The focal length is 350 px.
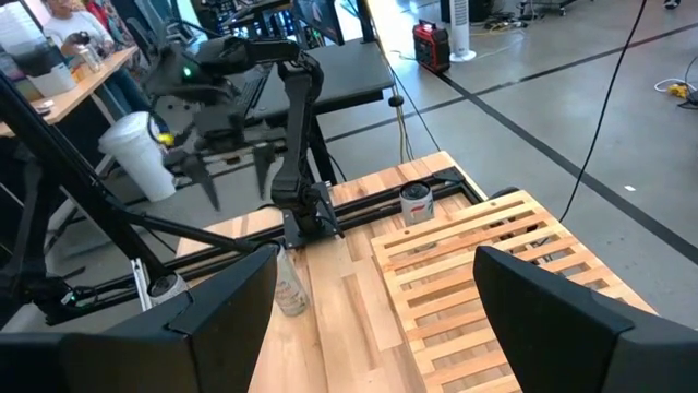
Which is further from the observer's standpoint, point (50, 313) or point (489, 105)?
point (489, 105)

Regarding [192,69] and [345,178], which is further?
[345,178]

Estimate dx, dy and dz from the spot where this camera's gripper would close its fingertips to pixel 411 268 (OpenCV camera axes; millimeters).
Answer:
(81, 76, 375)

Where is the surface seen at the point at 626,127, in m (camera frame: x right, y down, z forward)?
(1.792, -0.461, 2.209)

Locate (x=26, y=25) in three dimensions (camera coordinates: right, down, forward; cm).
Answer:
(-191.3, -104.4, 208.9)

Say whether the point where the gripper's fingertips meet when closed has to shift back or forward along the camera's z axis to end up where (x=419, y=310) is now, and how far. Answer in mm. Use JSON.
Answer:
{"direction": "forward", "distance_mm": 319}

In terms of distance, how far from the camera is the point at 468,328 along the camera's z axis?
0.411 m

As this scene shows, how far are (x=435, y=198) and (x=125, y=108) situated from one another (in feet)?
11.658

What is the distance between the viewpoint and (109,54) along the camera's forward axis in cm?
314.7

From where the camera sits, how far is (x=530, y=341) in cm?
8.0

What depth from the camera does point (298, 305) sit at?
25.98 inches

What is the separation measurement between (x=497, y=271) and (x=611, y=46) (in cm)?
408.7

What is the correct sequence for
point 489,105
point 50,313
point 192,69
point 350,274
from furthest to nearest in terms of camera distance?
point 489,105
point 50,313
point 350,274
point 192,69

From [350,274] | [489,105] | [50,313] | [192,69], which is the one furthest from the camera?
[489,105]

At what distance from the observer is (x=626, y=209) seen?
1.712 metres

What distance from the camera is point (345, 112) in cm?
332.0

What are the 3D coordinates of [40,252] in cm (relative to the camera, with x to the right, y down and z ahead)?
(-64.0, 11.2, 72.9)

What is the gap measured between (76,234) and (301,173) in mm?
2930

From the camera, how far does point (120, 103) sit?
331.0cm

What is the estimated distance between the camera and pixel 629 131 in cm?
217.2

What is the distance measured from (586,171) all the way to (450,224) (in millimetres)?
1907

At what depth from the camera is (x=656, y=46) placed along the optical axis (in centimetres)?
292.0

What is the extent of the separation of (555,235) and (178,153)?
0.534 metres

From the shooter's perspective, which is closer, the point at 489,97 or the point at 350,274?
the point at 350,274

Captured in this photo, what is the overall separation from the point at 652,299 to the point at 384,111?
7.594ft

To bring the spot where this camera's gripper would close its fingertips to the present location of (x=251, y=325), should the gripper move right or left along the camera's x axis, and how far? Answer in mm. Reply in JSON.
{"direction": "left", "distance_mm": 33}

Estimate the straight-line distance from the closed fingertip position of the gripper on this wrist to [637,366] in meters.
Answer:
0.066
